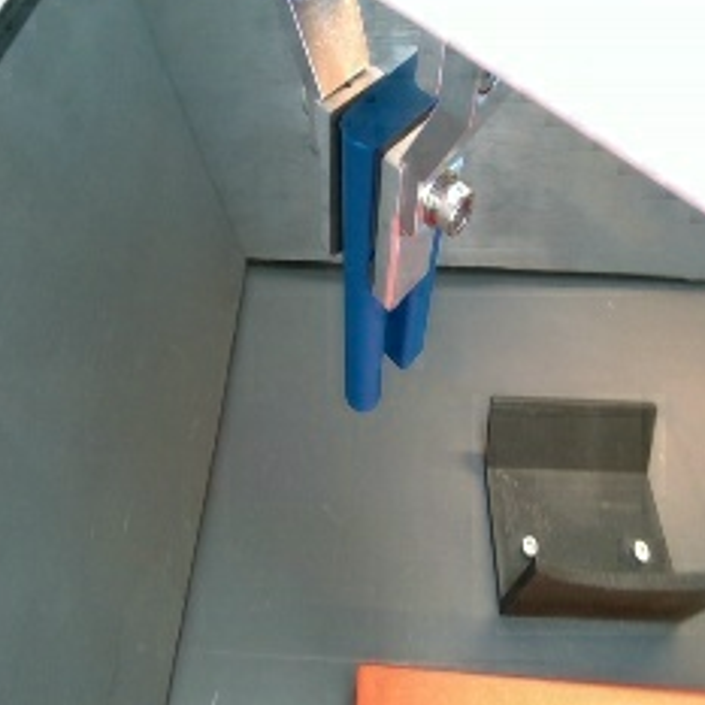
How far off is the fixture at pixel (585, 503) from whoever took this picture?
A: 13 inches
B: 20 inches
A: 13 inches
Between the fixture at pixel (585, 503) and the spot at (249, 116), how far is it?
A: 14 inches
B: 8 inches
A: 14 inches
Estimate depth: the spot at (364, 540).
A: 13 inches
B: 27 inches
A: 13 inches
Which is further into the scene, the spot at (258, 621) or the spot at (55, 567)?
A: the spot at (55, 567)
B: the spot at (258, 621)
B: the spot at (258, 621)
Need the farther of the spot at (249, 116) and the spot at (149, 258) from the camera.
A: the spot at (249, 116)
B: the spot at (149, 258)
A: the spot at (249, 116)
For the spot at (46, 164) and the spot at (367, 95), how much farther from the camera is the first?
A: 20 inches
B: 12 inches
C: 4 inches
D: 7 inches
D: 7 inches
